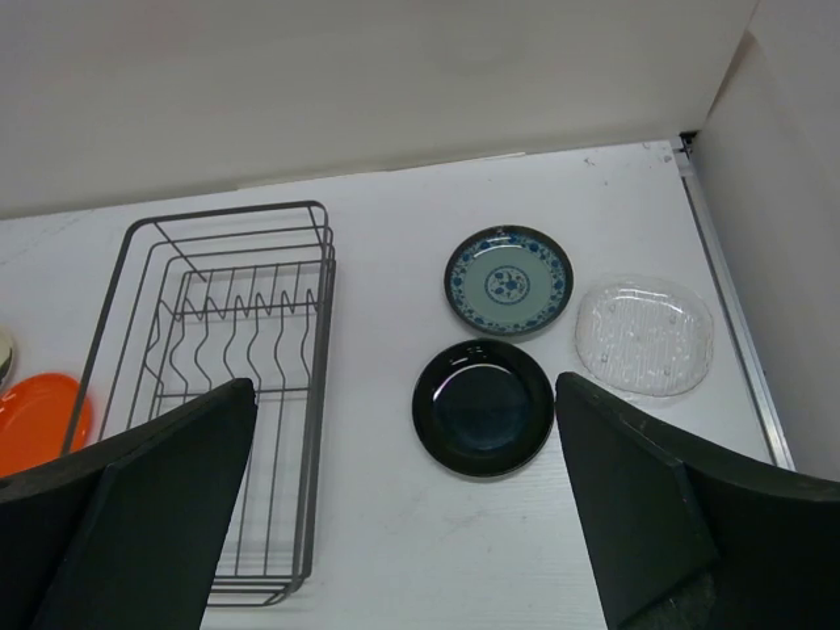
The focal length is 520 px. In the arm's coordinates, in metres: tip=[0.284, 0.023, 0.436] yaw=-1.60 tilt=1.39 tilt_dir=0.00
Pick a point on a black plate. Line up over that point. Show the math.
Black plate: at (482, 407)
Where the gripper would land: (484, 543)
Offset right in the picture ≈ 0.007 m
Offset up in the picture ≈ 0.134 m
Picture right, in the arm's axes = (cos(yaw), sin(yaw)) = (cos(-1.60), sin(-1.60)) = (-0.029, -1.000)
Picture up, in the arm's axes = (-sin(yaw), cos(yaw)) = (1.000, -0.029)
Move = offset right × picture right + offset up × picture up = 0.007 × (-0.029, -1.000) + 0.134 × (1.000, -0.029) = (0.134, -0.011) m
Target = tip + move = (0.284, 0.023) + (0.134, -0.011) = (0.418, 0.012) m
Distance to move = √(0.134² + (-0.011)²) = 0.134 m
Lined up already (within 0.02 m)? 0.134 ≥ 0.02, so no
